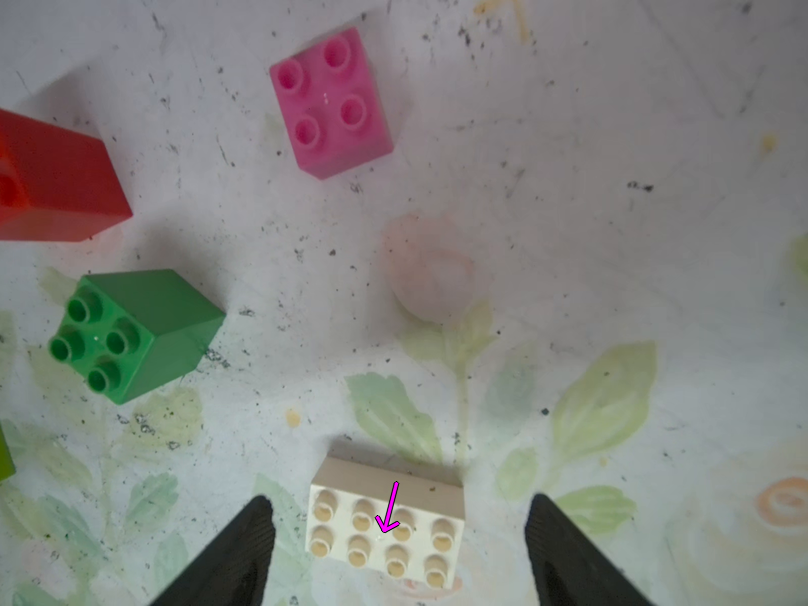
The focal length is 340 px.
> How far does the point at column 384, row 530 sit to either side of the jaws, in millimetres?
Left: 7 mm
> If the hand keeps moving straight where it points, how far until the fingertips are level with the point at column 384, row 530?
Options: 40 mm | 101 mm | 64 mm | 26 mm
26 mm
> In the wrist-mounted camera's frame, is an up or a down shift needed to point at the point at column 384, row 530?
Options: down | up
down
